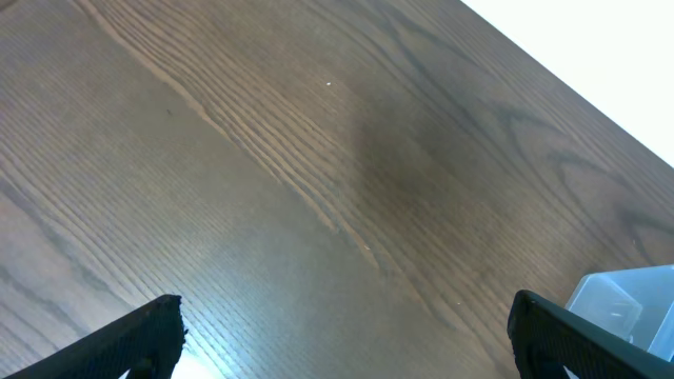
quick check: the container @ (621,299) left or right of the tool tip Right, I think.
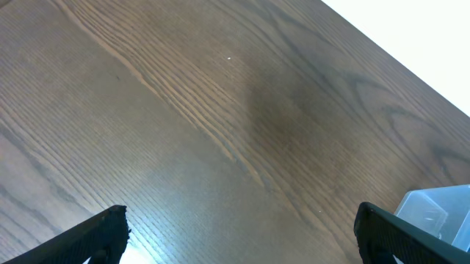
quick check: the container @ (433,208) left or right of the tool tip Right, I think.
